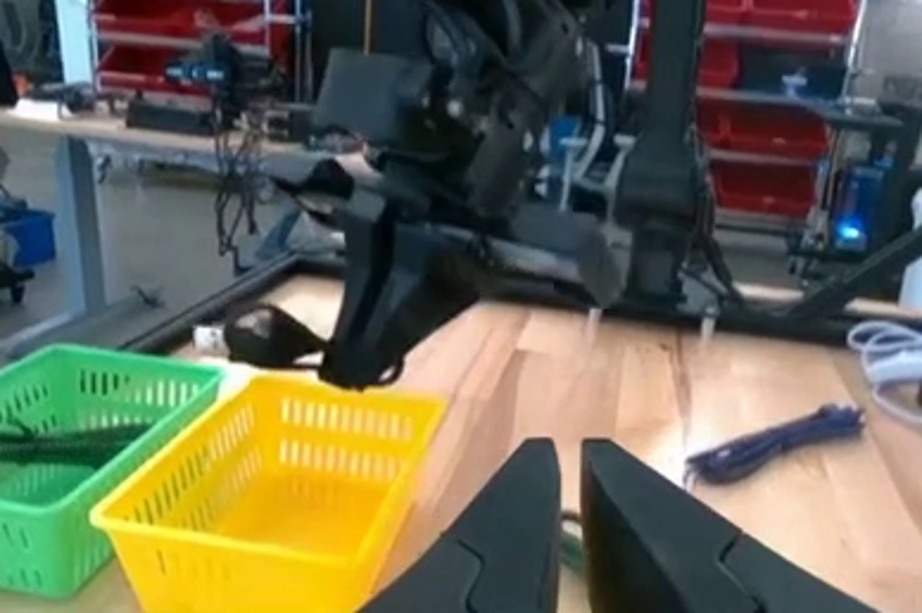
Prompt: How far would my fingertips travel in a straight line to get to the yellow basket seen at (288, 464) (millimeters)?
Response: 362 millimeters.

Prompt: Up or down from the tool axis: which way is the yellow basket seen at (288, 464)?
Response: Down.

